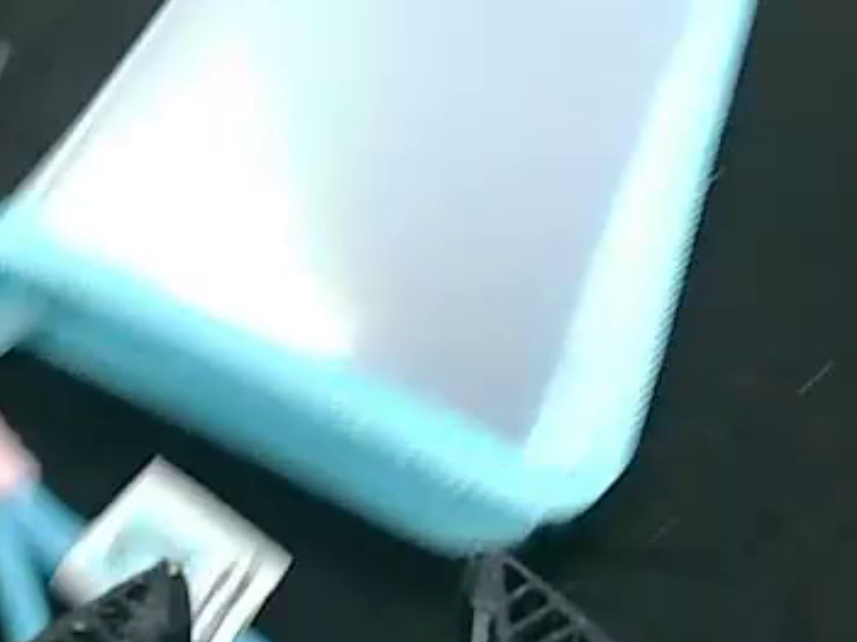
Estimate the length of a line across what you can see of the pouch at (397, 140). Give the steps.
Physical size ≈ 13.3 cm
Endpoints: (136, 40), (690, 252)
Apparent size = √((690 - 136)² + (252 - 40)²) = 593 px
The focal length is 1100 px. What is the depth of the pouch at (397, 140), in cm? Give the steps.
Distance = focal length × physical size / apparent size = 1100 × 13.3 / 593 = 24.7 cm
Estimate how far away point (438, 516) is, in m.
0.213
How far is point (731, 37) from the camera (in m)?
0.283
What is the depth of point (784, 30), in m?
0.287
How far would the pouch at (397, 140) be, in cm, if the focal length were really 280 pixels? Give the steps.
Distance = focal length × physical size / apparent size = 280 × 13.3 / 593 = 6.3 cm
